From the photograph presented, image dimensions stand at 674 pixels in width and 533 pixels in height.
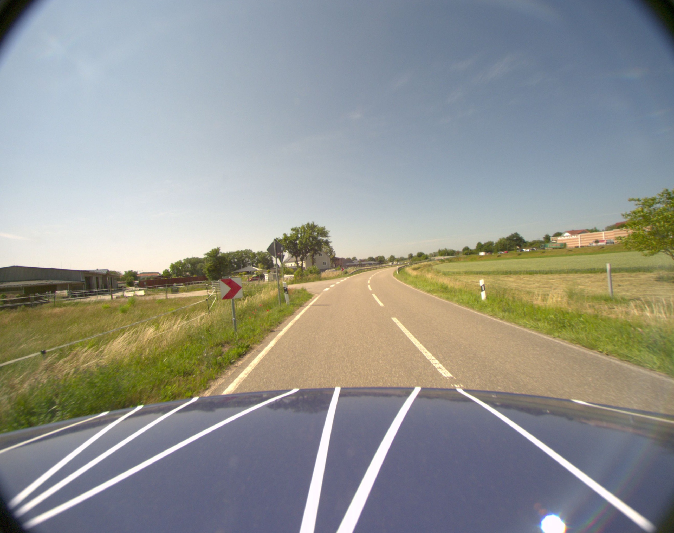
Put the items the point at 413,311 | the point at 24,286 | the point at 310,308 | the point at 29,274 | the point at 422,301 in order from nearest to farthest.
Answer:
the point at 413,311 → the point at 310,308 → the point at 422,301 → the point at 24,286 → the point at 29,274

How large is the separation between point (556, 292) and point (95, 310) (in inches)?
1311

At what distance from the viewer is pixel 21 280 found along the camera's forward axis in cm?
4369

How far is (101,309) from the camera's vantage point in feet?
63.2

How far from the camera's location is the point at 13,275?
43.3 meters

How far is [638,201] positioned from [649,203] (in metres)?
0.95

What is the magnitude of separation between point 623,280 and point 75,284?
8143 cm

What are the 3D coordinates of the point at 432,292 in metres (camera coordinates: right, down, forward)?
(5.28, 1.32, 13.29)

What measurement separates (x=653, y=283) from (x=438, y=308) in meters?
20.3

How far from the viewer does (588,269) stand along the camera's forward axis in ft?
86.1

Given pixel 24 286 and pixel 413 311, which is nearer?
pixel 413 311

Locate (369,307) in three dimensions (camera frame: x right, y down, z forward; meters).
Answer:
(1.23, 1.53, 9.43)

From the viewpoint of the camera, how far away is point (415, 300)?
36.6 ft

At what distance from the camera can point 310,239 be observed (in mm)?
68230

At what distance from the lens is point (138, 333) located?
10.6 meters

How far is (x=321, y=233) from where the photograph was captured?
246 feet

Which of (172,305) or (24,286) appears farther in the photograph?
(24,286)

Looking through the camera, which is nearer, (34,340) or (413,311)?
(413,311)

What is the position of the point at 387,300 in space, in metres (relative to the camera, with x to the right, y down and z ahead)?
(2.31, 1.49, 11.16)

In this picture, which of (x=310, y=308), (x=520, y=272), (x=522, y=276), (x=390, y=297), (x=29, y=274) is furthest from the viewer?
(x=29, y=274)

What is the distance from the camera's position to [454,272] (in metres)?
38.3

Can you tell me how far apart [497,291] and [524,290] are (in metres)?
9.38

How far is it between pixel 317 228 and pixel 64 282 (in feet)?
185
